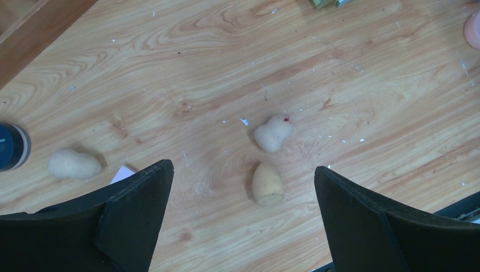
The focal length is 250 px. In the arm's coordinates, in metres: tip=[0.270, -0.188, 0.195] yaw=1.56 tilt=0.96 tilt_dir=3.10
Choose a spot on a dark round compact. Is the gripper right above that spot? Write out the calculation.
Dark round compact: pixel (11, 146)
Going straight down, the gripper lands at: (237, 163)
Offset right in the image ≈ -0.271 m
Offset up in the image ≈ 0.014 m
Image right, in the arm's axes = (cos(yaw), sin(yaw)) = (cos(1.56), sin(1.56)) = (0.011, 1.000)
Image up, in the arm's axes = (-sin(yaw), cos(yaw)) = (-1.000, 0.011)
Move = offset right × image right + offset up × image up = -0.271 × (0.011, 1.000) + 0.014 × (-1.000, 0.011) = (-0.017, -0.271) m
Target = tip + move = (0.270, -0.188) + (-0.017, -0.271) = (0.253, -0.459) m
Length of the move = √((-0.017)² + (-0.271)²) = 0.272 m
Lined up (within 0.02 m)? 0.272 ≥ 0.02, so no
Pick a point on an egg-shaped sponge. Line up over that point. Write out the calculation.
Egg-shaped sponge: pixel (267, 182)
Going straight down, the gripper lands at: (237, 163)
Offset right in the image ≈ 0.036 m
Offset up in the image ≈ -0.023 m
Image right, in the arm's axes = (cos(yaw), sin(yaw)) = (cos(1.56), sin(1.56)) = (0.011, 1.000)
Image up, in the arm's axes = (-sin(yaw), cos(yaw)) = (-1.000, 0.011)
Move = offset right × image right + offset up × image up = 0.036 × (0.011, 1.000) + (-0.023) × (-1.000, 0.011) = (0.023, 0.036) m
Target = tip + move = (0.270, -0.188) + (0.023, 0.036) = (0.293, -0.152) m
Length of the move = √(0.023² + 0.036²) = 0.043 m
Lined up before the move (within 0.02 m)? 0.043 ≥ 0.02, so no
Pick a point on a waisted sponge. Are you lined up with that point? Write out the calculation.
Waisted sponge: pixel (272, 133)
Going straight down, the gripper lands at: (237, 163)
Offset right in the image ≈ 0.042 m
Offset up in the image ≈ 0.037 m
Image right, in the arm's axes = (cos(yaw), sin(yaw)) = (cos(1.56), sin(1.56)) = (0.011, 1.000)
Image up, in the arm's axes = (-sin(yaw), cos(yaw)) = (-1.000, 0.011)
Move = offset right × image right + offset up × image up = 0.042 × (0.011, 1.000) + 0.037 × (-1.000, 0.011) = (-0.037, 0.042) m
Target = tip + move = (0.270, -0.188) + (-0.037, 0.042) = (0.233, -0.146) m
Length of the move = √((-0.037)² + 0.042²) = 0.056 m
Lined up (within 0.02 m)? 0.056 ≥ 0.02, so no
